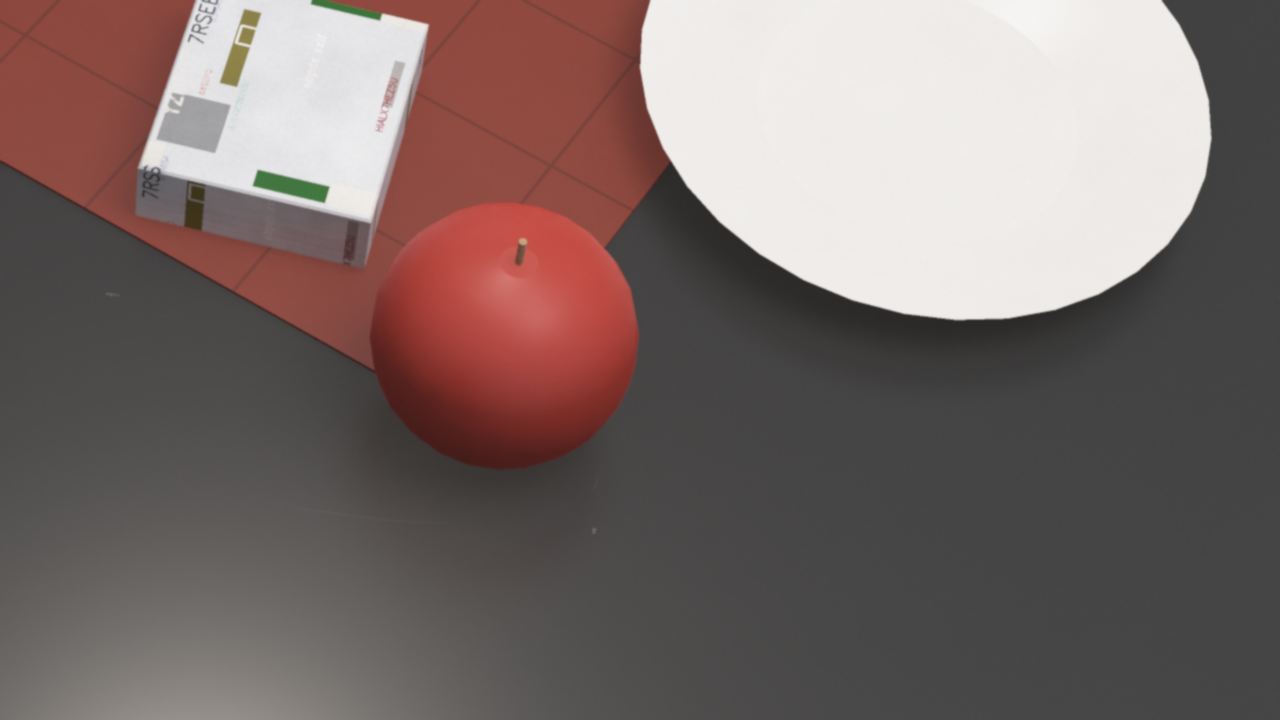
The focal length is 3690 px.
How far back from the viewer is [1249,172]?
1259mm

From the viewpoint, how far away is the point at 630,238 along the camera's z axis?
1.20m

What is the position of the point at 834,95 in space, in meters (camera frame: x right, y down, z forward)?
(0.066, -0.089, 1.245)

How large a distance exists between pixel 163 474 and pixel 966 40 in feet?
1.08

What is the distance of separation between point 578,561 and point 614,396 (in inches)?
2.14

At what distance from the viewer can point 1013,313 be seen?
1.18 meters

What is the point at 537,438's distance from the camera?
110.1cm

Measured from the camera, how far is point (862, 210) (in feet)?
4.00

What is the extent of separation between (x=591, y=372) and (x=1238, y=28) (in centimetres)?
32.4

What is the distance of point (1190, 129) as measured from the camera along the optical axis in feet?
4.07

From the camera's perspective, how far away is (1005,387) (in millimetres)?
1190

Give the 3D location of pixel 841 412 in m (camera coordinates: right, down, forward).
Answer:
(0.064, 0.017, 1.175)

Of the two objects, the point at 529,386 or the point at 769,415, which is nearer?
the point at 529,386

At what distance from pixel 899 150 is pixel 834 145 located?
0.02 meters

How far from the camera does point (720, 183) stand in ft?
3.94

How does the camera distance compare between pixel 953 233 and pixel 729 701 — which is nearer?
pixel 729 701
